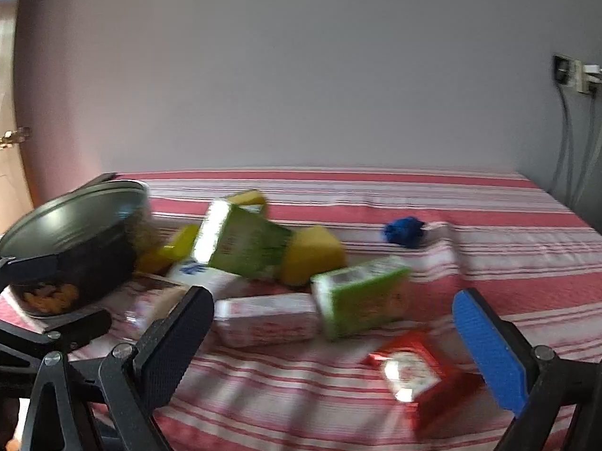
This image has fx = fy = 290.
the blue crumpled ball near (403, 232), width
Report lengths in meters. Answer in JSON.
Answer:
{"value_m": 0.034}
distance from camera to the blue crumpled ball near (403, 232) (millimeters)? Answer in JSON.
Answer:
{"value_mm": 304}
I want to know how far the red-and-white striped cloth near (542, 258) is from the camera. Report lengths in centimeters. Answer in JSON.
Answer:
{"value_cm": 27.1}
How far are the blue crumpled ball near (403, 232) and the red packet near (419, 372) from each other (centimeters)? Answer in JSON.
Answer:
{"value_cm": 17.6}
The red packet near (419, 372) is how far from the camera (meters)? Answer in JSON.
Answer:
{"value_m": 0.144}
